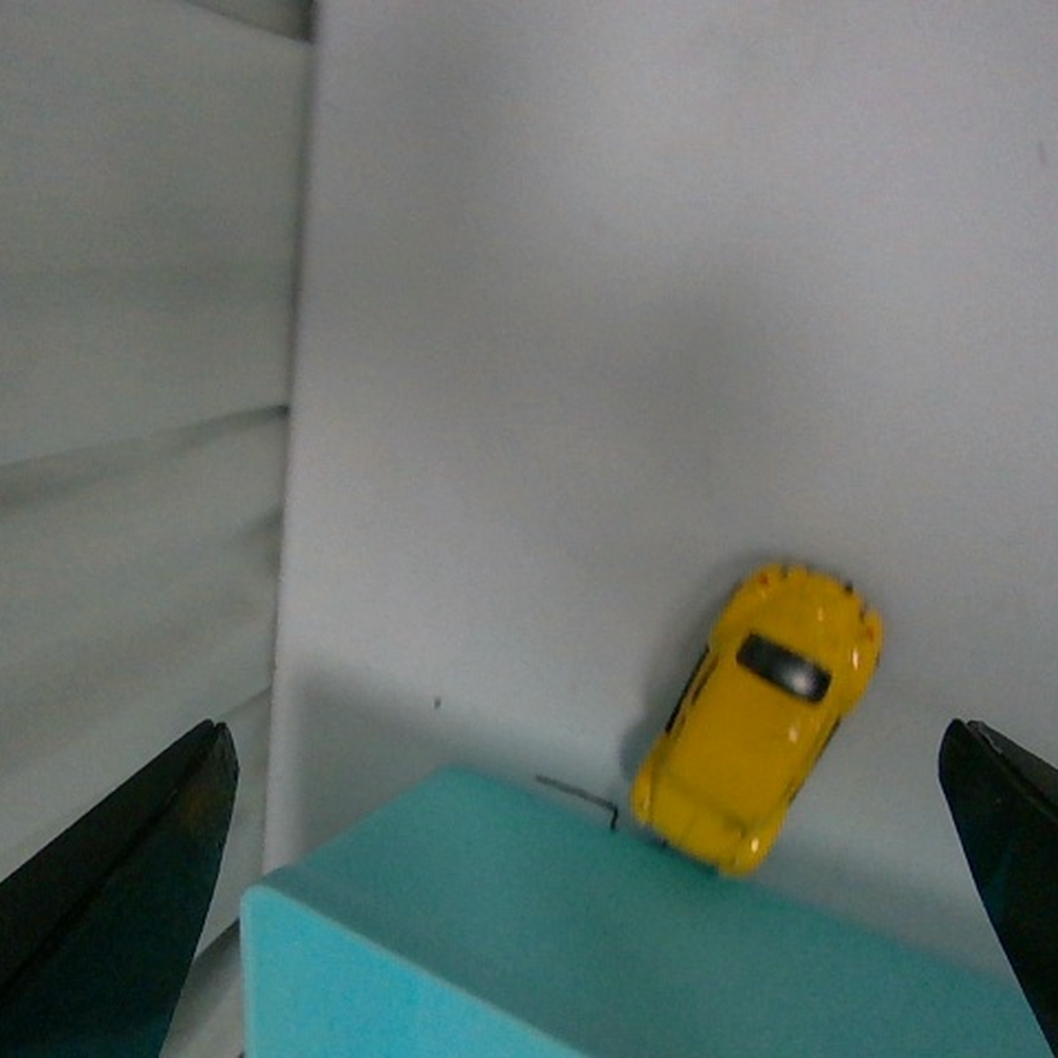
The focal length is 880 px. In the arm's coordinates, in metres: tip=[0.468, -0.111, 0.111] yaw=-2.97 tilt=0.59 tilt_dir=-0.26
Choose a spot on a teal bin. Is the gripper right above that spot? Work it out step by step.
Teal bin: pixel (474, 924)
Spot straight below the gripper: (856, 468)
Offset right in the image ≈ -0.075 m
Offset up in the image ≈ -0.135 m
Image right, in the arm's axes = (cos(yaw), sin(yaw)) = (cos(-2.97), sin(-2.97)) = (-0.985, -0.171)
Image up, in the arm's axes = (-sin(yaw), cos(yaw)) = (0.171, -0.985)
Move = offset right × image right + offset up × image up = -0.075 × (-0.985, -0.171) + (-0.135) × (0.171, -0.985) = (0.051, 0.146) m
Target = tip + move = (0.468, -0.111) + (0.051, 0.146) = (0.519, 0.035) m
Distance to move = √(0.051² + 0.146²) = 0.155 m
Lined up (within 0.02 m)? 0.155 ≥ 0.02, so no
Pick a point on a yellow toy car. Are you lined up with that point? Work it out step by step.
Yellow toy car: pixel (787, 666)
Spot straight below the gripper: (856, 468)
Offset right in the image ≈ -0.006 m
Offset up in the image ≈ -0.052 m
Image right, in the arm's axes = (cos(yaw), sin(yaw)) = (cos(-2.97), sin(-2.97)) = (-0.985, -0.171)
Image up, in the arm's axes = (-sin(yaw), cos(yaw)) = (0.171, -0.985)
Move = offset right × image right + offset up × image up = -0.006 × (-0.985, -0.171) + (-0.052) × (0.171, -0.985) = (-0.003, 0.052) m
Target = tip + move = (0.468, -0.111) + (-0.003, 0.052) = (0.465, -0.059) m
Distance to move = √((-0.003)² + 0.052²) = 0.052 m
Lined up (within 0.02 m)? 0.052 ≥ 0.02, so no
